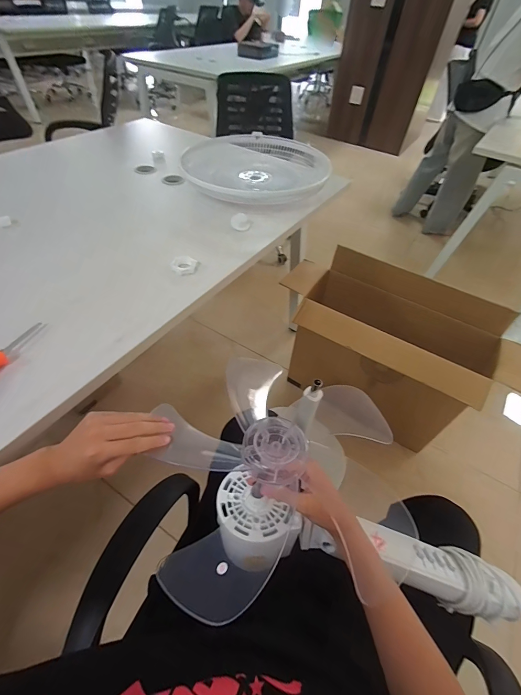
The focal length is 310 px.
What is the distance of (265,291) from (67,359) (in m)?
1.240

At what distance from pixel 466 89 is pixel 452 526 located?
2513 mm

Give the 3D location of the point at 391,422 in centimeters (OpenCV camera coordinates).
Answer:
(50.6, 29.1, 121.8)

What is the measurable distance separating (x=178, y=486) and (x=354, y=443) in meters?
0.886

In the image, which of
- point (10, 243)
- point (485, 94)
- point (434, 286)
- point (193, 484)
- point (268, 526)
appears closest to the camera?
point (268, 526)

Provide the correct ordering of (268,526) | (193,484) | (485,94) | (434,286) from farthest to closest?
(485,94) > (434,286) > (193,484) > (268,526)

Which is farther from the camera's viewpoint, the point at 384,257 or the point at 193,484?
the point at 384,257

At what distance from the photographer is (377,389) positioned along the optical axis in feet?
3.850

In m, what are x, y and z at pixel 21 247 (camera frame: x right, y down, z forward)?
(-0.611, -0.255, 0.803)

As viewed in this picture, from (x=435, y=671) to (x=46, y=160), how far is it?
5.688 ft

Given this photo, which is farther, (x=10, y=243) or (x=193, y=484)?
(x=10, y=243)

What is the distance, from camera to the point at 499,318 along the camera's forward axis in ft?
3.312

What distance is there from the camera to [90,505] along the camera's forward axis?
101.2 centimetres

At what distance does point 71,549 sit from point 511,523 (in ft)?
4.925

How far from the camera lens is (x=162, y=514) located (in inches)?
21.19

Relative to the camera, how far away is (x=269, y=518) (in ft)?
1.448

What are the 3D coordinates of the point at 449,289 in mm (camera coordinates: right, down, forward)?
(658, -202, 1096)

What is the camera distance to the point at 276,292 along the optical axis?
65.33 inches

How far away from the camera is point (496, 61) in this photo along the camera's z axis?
1791 mm

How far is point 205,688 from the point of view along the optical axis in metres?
0.265

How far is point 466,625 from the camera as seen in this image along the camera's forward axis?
20.17 inches

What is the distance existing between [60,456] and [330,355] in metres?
0.981

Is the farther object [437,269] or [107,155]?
[437,269]
